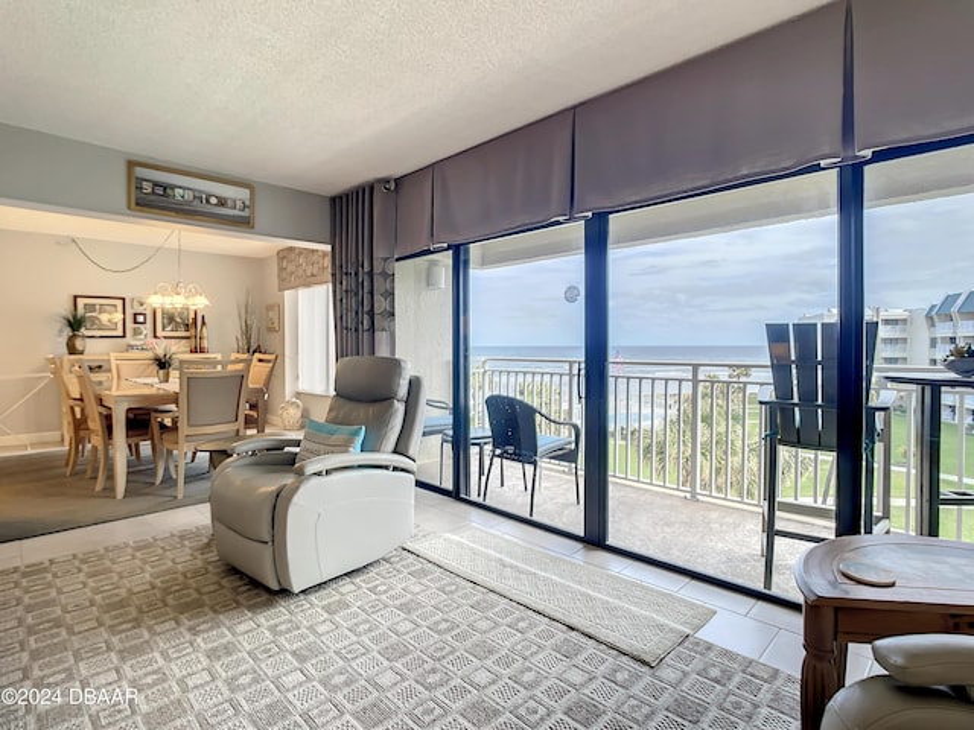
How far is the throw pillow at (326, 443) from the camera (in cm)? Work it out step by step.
Edges: (300, 440), (363, 440)
True span ≈ 34.6 cm
Apparent span = 363 - 300 = 63 px
Focal length ≈ 500 px
Distance from the camera = focal length × true span / apparent span = 500 × 34.6 / 63 = 274.6 cm
